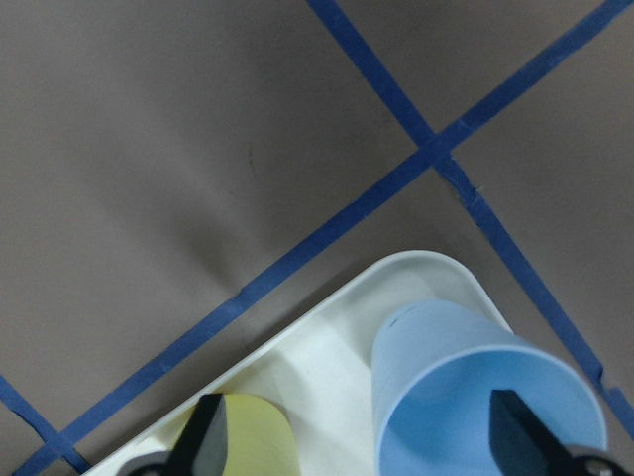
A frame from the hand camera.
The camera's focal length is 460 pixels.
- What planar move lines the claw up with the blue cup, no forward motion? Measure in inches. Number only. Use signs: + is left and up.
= [-1.1, +0.8]
